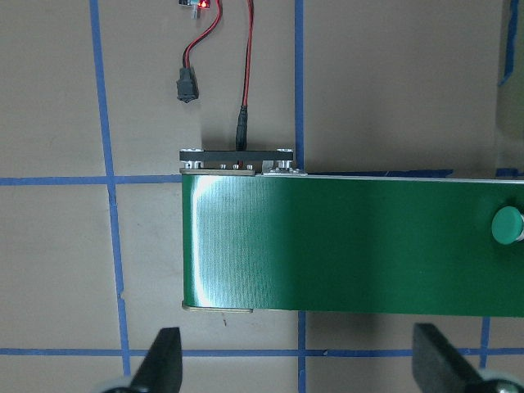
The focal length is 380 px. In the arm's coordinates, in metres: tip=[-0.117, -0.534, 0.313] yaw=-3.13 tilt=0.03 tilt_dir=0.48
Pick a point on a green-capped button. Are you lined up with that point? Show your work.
Green-capped button: at (506, 225)
Going straight down, the gripper lands at: (283, 221)
Offset right in the image ≈ 0.230 m
Offset up in the image ≈ -0.006 m
Image right, in the arm's axes = (cos(yaw), sin(yaw)) = (cos(-3.13), sin(-3.13)) = (-1.000, -0.012)
Image up, in the arm's axes = (-sin(yaw), cos(yaw)) = (0.012, -1.000)
Move = offset right × image right + offset up × image up = 0.230 × (-1.000, -0.012) + (-0.006) × (0.012, -1.000) = (-0.230, 0.003) m
Goal = tip + move = (-0.117, -0.534) + (-0.230, 0.003) = (-0.347, -0.531) m
Distance to move = √((-0.230)² + 0.003²) = 0.230 m
Lined up (within 0.02 m)? 0.230 ≥ 0.02, so no
